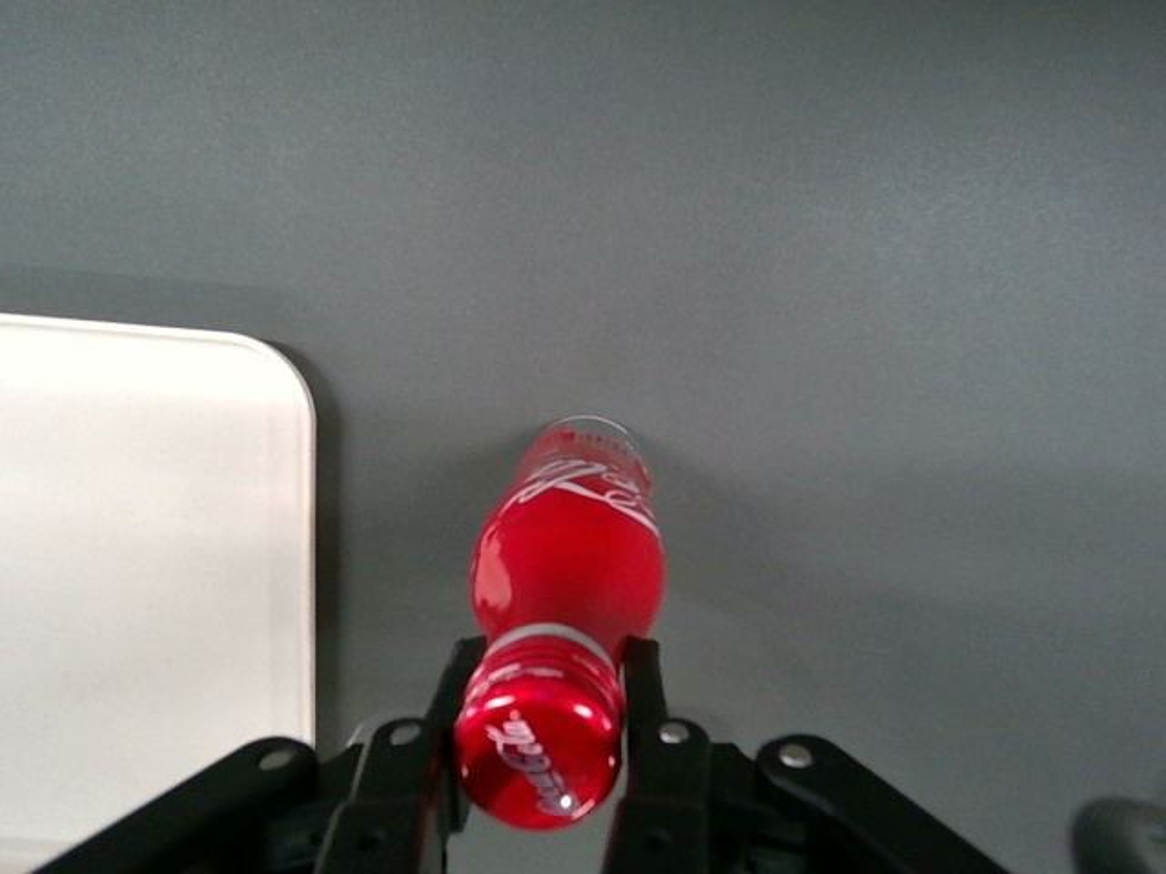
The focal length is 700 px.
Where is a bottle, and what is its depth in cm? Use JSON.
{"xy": [571, 556], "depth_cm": 16.9}
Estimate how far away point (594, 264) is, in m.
0.272
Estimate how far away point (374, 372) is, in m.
0.281
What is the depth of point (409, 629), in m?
0.300
